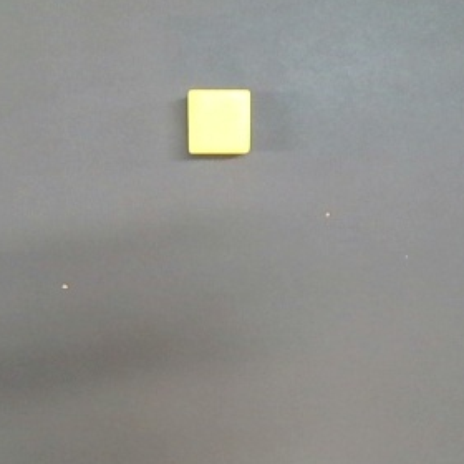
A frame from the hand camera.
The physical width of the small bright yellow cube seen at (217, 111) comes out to 4.9 centimeters.
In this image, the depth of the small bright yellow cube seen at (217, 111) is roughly 51.0 centimeters.
